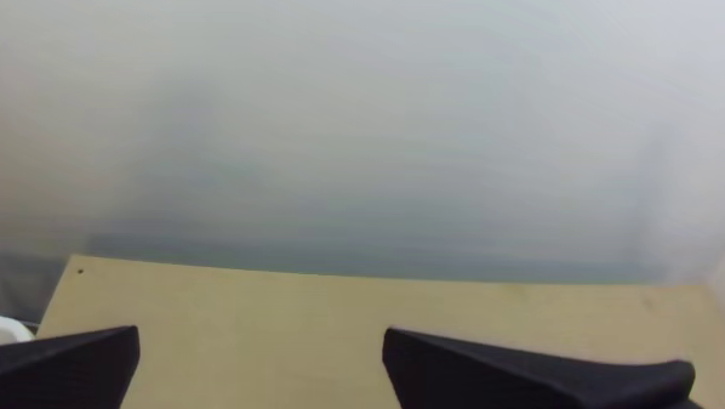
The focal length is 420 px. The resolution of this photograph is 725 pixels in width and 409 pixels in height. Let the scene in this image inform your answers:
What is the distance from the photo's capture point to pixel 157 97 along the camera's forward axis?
46.4 cm

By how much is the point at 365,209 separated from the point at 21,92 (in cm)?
52.6

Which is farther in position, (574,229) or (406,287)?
(574,229)

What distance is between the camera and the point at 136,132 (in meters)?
0.488

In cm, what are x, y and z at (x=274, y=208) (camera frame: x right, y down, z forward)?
(-12.5, 0.5, 59.0)

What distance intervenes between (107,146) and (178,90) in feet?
0.460

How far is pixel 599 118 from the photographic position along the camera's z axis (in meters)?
0.559

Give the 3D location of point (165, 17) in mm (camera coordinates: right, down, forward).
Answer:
(-212, -220, 406)

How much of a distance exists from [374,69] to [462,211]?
0.265 meters

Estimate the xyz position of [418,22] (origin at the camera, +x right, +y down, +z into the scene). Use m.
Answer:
(0.074, -0.209, 0.454)

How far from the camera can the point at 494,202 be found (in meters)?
0.631

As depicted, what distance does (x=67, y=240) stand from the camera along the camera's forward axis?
0.575m

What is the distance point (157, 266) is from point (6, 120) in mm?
331

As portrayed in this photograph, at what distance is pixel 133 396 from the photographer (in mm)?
327

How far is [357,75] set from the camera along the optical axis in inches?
19.20

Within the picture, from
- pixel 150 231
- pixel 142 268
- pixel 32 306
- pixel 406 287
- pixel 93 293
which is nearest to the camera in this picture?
pixel 93 293

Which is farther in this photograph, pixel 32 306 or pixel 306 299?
pixel 32 306

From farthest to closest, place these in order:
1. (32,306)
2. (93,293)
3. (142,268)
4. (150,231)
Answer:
(32,306) > (150,231) > (142,268) > (93,293)

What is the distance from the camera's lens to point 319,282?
19.58 inches

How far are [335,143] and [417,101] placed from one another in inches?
4.75

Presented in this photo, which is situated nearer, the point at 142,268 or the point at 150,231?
the point at 142,268

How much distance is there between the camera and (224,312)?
433 millimetres

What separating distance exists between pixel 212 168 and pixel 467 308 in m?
0.383
